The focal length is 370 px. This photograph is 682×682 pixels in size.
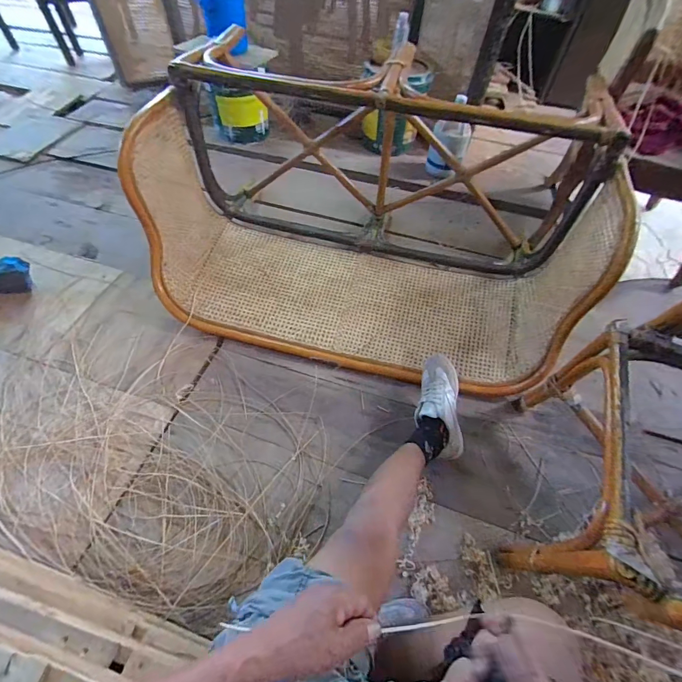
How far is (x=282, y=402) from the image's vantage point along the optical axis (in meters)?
1.02

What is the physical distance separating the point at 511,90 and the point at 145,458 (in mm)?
2538

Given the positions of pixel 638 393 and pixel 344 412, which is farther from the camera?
pixel 638 393

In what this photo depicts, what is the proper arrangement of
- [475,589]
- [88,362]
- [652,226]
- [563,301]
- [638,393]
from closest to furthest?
1. [475,589]
2. [563,301]
3. [88,362]
4. [638,393]
5. [652,226]

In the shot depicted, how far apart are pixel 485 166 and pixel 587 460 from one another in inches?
34.71

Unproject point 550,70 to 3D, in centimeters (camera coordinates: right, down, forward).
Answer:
(116.3, -150.2, 204.9)

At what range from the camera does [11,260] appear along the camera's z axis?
1117mm

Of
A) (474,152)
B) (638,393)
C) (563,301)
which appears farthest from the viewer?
(474,152)

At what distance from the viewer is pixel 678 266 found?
4.281ft

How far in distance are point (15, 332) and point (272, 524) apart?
0.96 m

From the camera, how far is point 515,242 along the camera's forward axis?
1331 millimetres

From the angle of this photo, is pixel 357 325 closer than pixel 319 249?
Yes

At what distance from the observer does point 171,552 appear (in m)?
0.79

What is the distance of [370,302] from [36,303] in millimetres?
1062

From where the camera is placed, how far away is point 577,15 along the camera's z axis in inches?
72.19

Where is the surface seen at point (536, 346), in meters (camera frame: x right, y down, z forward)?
(0.545, 0.015, 1.031)

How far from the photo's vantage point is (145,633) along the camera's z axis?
0.61 meters

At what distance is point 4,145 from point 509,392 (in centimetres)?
241.5

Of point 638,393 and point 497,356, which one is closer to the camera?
point 497,356

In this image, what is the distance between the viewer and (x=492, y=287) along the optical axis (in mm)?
1172

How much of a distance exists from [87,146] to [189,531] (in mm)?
1843

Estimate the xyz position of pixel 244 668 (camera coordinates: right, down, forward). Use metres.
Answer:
(-0.079, 0.269, 0.303)

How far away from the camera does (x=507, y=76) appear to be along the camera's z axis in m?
2.11
